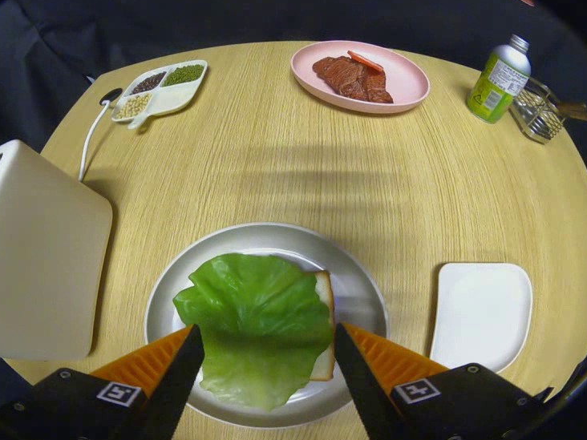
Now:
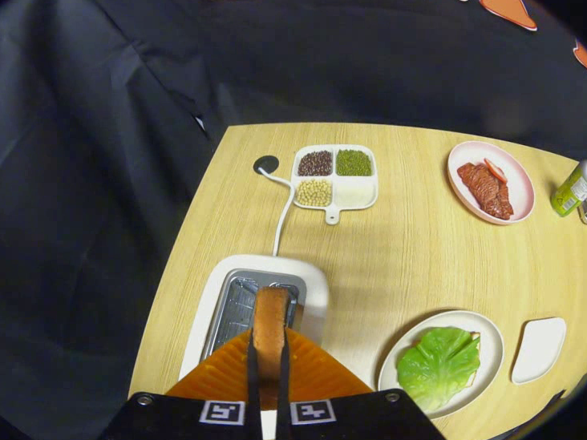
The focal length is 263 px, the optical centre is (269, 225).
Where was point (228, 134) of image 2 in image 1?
[97, 81]
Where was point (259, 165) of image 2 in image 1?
[106, 98]
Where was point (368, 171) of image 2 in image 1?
[194, 78]
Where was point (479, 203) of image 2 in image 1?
[334, 88]
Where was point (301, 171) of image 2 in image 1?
[132, 93]
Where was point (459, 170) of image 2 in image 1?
[314, 64]
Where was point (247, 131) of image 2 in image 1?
[112, 74]
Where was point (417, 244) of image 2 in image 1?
[232, 139]
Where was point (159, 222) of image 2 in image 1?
hidden
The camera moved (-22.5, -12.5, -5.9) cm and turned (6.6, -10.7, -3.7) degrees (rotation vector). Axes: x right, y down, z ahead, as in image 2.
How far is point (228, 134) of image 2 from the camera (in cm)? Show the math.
Match in image 1: (97, 81)
Lens distortion: too large to triangulate
Depth ~ 67.0 cm
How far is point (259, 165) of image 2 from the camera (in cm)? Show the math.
Match in image 1: (106, 98)
Lens distortion: too large to triangulate
Depth ~ 56.6 cm
